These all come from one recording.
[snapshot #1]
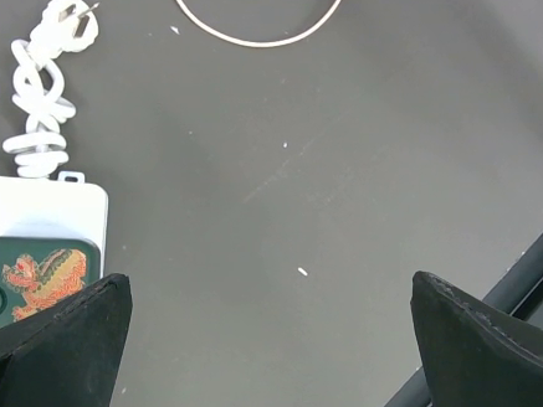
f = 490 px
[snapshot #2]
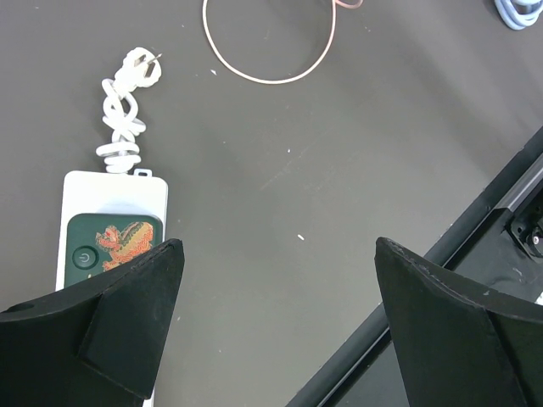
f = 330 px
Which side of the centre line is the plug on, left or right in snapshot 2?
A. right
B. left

B

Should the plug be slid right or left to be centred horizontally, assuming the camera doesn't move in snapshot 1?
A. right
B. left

A

